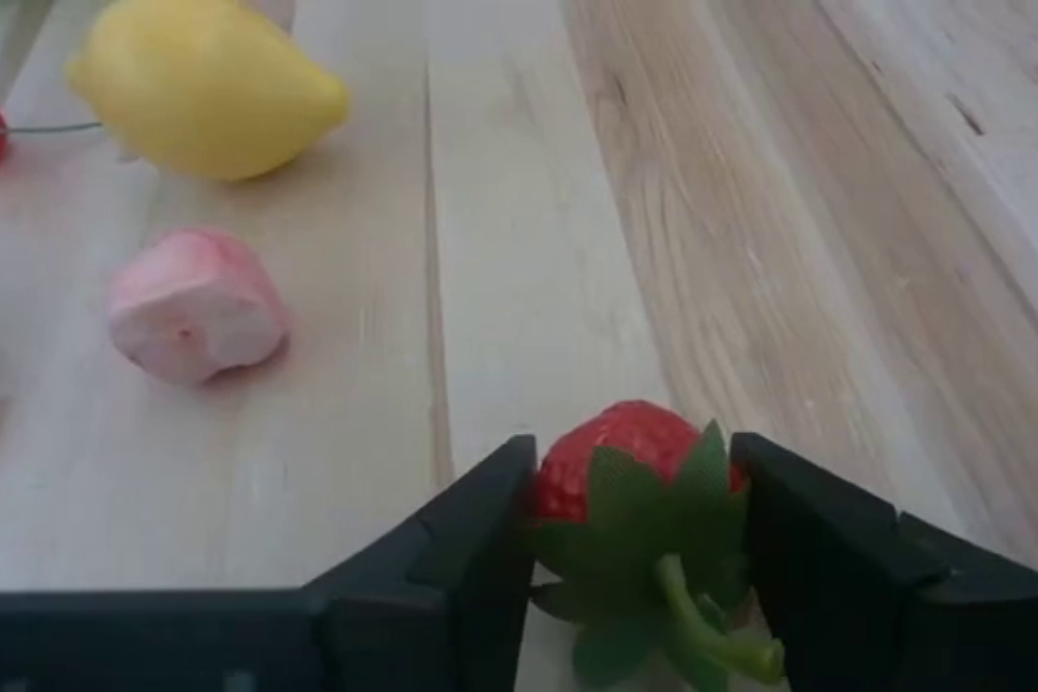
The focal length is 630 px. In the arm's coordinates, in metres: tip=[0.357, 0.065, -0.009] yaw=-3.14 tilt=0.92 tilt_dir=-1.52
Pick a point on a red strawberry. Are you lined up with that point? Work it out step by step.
Red strawberry: pixel (619, 452)
Where the gripper would land, going straight down: (636, 455)
Gap right in the picture ≈ -0.003 m
Gap up in the picture ≈ -0.009 m
Picture right, in the arm's axes = (cos(yaw), sin(yaw)) = (cos(-3.14), sin(-3.14)) = (-1.000, -0.002)
Picture up, in the arm's axes = (-sin(yaw), cos(yaw)) = (0.002, -1.000)
Move = gap right · picture right + gap up · picture up = -0.003 · (-1.000, -0.002) + (-0.009) · (0.002, -1.000) = (0.003, 0.009) m
Target = tip + move = (0.357, 0.065) + (0.003, 0.009) = (0.360, 0.074) m
Distance to move = √(0.003² + 0.009²) = 0.009 m
Lined up (within 0.02 m)? 0.009 < 0.02, so yes
